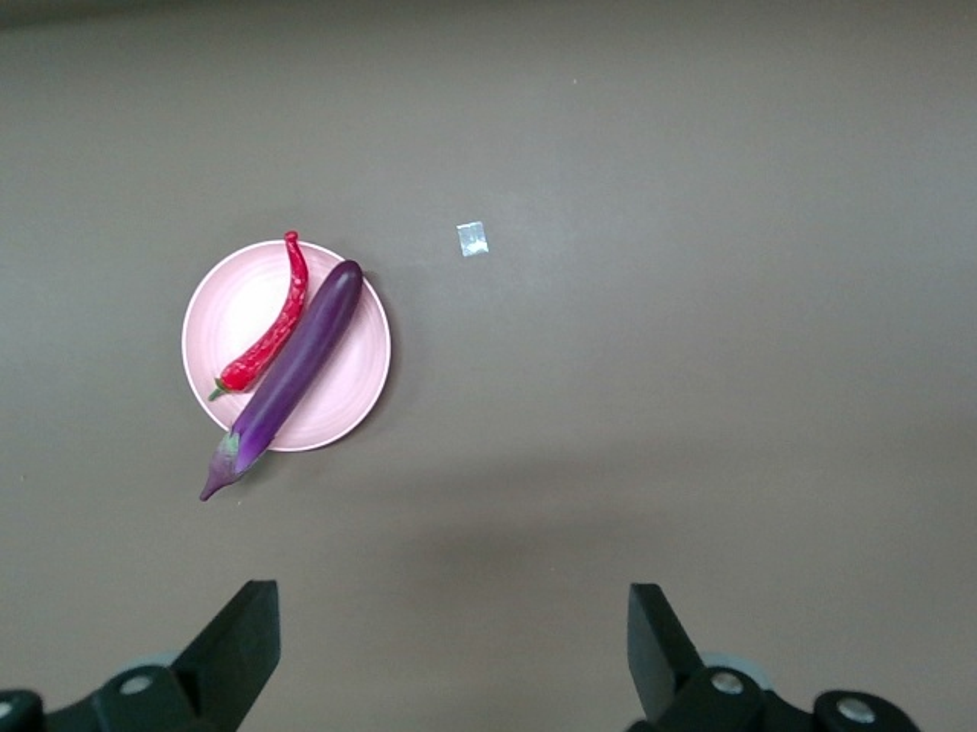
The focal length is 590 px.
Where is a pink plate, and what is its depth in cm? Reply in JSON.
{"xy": [235, 304], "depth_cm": 57.1}
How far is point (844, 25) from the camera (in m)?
0.539
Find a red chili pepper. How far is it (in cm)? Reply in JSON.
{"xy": [238, 374], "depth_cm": 55.4}
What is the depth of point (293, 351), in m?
0.531
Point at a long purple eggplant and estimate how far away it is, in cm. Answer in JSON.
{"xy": [321, 328], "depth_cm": 53.2}
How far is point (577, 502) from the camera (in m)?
0.575
